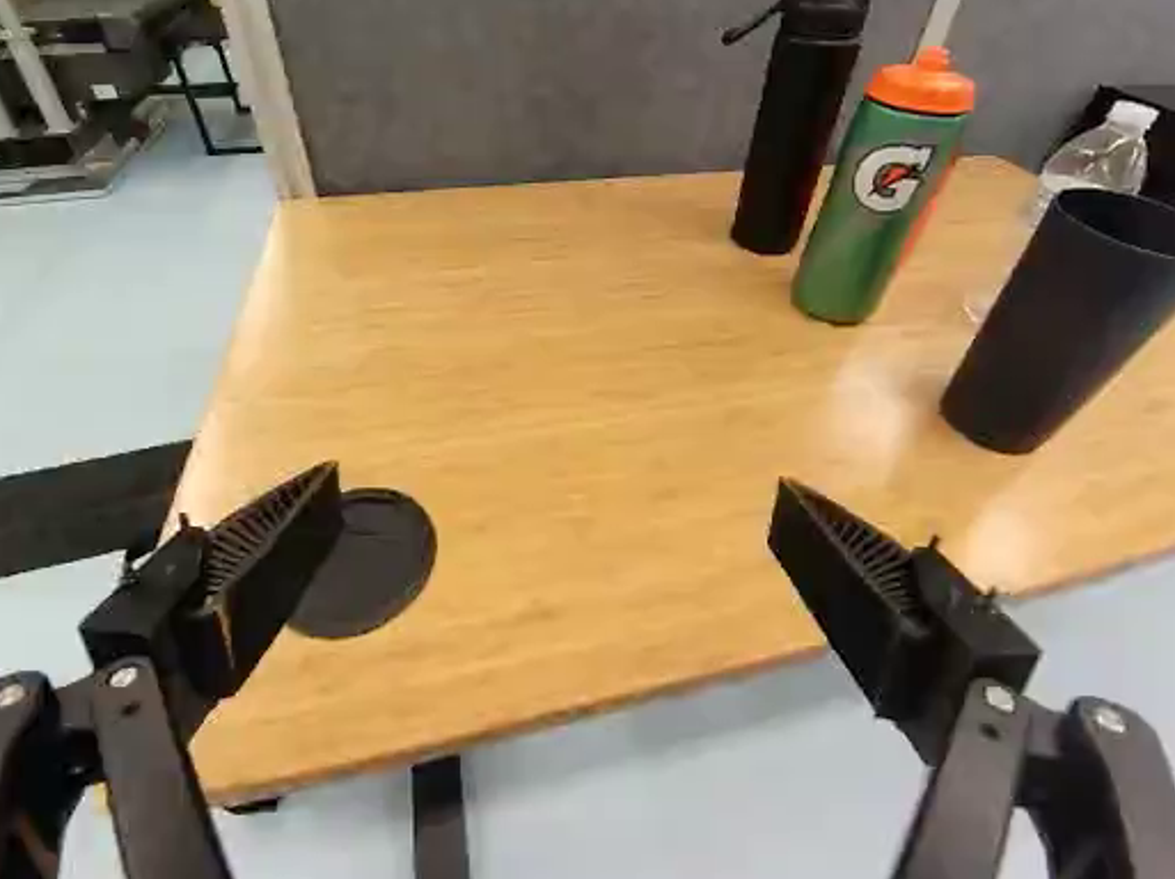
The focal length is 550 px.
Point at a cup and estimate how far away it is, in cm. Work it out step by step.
Pixel: (1075, 328)
Edges: (1016, 265), (1123, 365)
Apparent size = sqrt((1123 - 1016)^2 + (365 - 265)^2) = 146 px
Actual size ≈ 8.7 cm
Distance = focal length * actual size / apparent size = 550 * 8.7 / 146 = 32.8 cm
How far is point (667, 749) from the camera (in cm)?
83.0
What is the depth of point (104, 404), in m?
1.378
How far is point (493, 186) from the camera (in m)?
0.748
